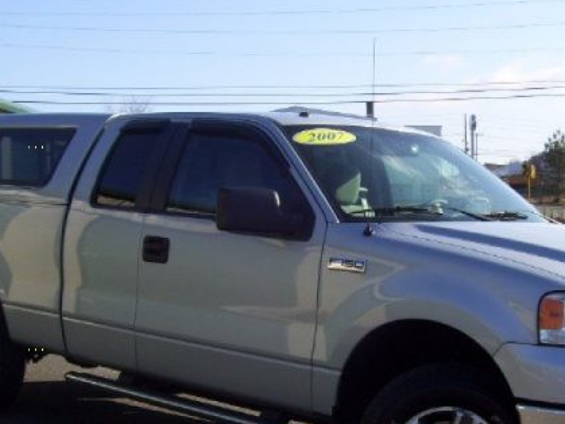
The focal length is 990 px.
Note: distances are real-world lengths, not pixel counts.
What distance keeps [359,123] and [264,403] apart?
1786 mm

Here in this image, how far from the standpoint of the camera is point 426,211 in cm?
528

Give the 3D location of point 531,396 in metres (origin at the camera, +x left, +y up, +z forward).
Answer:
(-1.06, -0.78, 4.15)

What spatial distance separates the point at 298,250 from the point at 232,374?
803mm

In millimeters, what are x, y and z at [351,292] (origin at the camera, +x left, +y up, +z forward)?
(-333, -388, 4793)

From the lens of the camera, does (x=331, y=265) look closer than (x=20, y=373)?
Yes

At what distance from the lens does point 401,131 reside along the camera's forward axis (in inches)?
238

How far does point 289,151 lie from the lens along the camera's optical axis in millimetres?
5340

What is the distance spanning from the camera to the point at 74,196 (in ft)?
20.8

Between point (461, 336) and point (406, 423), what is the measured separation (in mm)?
481

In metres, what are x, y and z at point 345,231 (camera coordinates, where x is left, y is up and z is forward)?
(-0.31, -0.10, 4.92)

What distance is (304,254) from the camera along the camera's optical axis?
5.01 metres

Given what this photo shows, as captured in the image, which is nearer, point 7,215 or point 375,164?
point 375,164

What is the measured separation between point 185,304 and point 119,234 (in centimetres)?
72

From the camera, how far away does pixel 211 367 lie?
17.7ft

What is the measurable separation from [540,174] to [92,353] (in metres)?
75.1

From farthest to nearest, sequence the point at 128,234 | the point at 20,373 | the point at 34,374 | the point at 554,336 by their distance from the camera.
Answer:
the point at 34,374
the point at 20,373
the point at 128,234
the point at 554,336

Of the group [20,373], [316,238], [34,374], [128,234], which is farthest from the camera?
[34,374]

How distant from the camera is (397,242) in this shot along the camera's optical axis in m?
4.74

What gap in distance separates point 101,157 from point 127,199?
1.46ft

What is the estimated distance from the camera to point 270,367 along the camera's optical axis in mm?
5110

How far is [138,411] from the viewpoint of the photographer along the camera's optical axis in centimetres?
730

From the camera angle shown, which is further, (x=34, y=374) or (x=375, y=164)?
(x=34, y=374)
